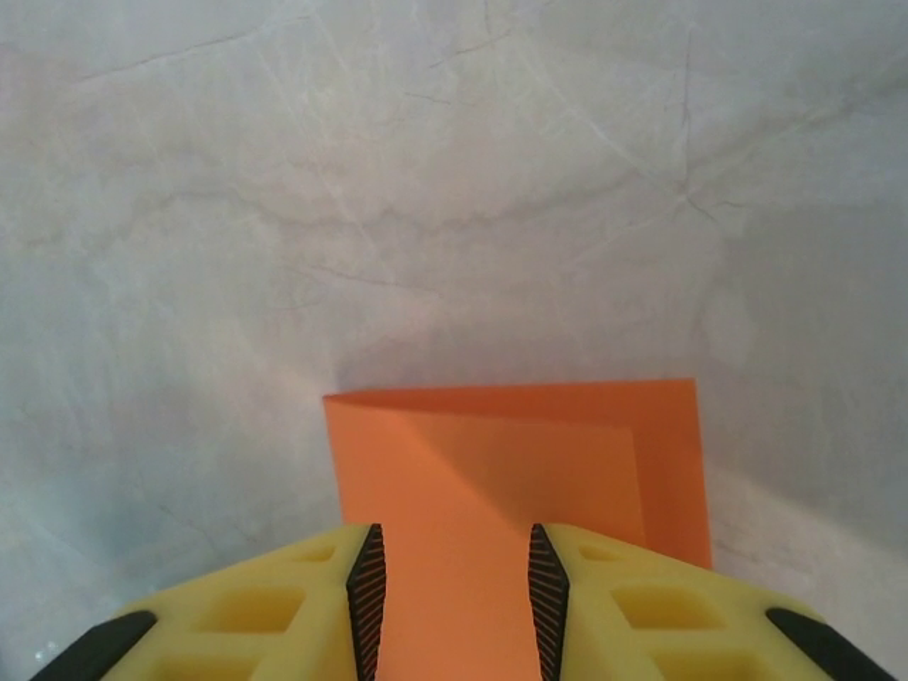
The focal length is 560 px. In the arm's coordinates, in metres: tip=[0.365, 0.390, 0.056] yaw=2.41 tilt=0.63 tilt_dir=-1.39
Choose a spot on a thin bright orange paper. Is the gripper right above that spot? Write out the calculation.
Thin bright orange paper: pixel (456, 467)
Spot straight below the gripper: (534, 488)
Gap right in the image: about -0.020 m
Gap up in the image: about 0.001 m
Image right, in the arm's axes = (cos(yaw), sin(yaw)) = (cos(2.41), sin(2.41)) = (-0.744, 0.668)
Image up, in the arm's axes = (-sin(yaw), cos(yaw)) = (-0.668, -0.744)
Move = gap right * image right + gap up * image up = -0.020 * (-0.744, 0.668) + 0.001 * (-0.668, -0.744) = (0.014, -0.014) m
Goal = tip + move = (0.365, 0.390) + (0.014, -0.014) = (0.379, 0.376) m
Distance to move = sqrt(0.014^2 + (-0.014)^2) = 0.01980 m
Lined up (within 0.02 m)? 0.01980 < 0.02, so yes
